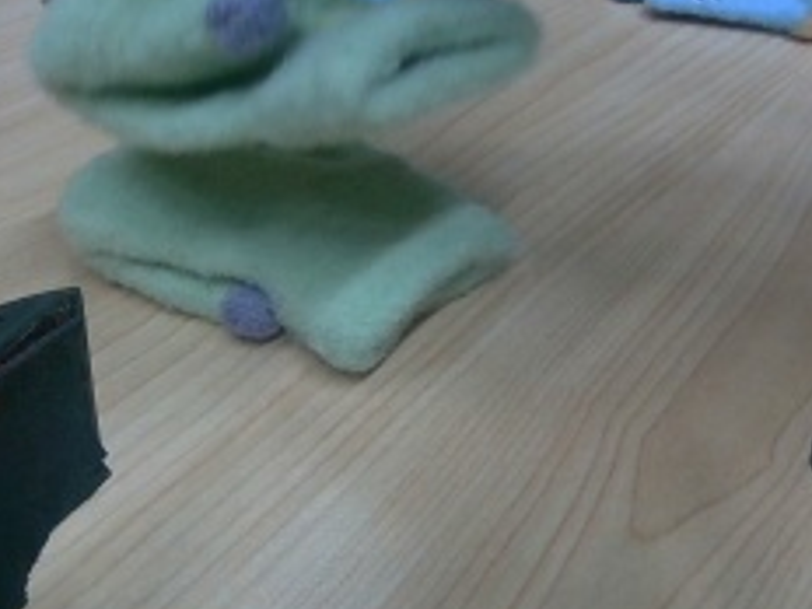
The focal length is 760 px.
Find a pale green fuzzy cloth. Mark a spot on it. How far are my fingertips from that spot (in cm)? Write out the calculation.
Where the fingertips would meet: at (453, 341), depth ~ 11.2 cm
Pale green fuzzy cloth: at (239, 194), depth ~ 19.6 cm
Forward = object depth - fingertip depth = 19.6 - 11.2 = 8.4 cm
Right of the fingertips ~ -4.7 cm
Down from the fingertips ~ -3.3 cm
Total distance = sqrt(forward**2 + right**2 + down**2) = sqrt(8.4**2 + (-4.7)**2 + (-3.3)**2) = 10.2 cm
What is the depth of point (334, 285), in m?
0.176
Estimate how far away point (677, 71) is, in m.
0.285
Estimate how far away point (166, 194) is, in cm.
19.9
